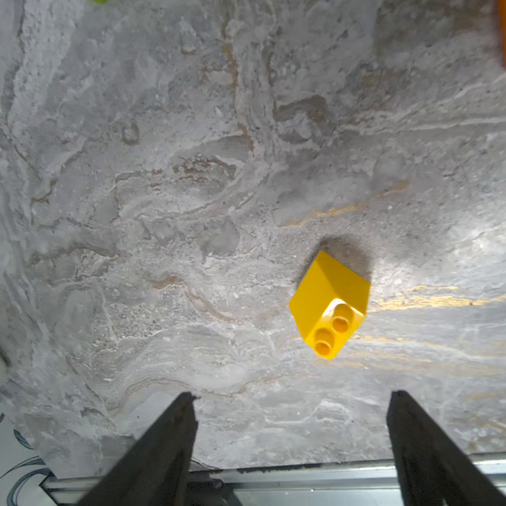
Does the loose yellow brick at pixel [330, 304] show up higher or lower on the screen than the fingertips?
higher
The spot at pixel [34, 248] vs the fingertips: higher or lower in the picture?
higher
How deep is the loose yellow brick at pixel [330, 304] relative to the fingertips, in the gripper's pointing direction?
4.0 cm
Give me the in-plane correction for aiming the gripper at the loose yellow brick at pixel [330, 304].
right: 1.5 cm; up: 1.0 cm
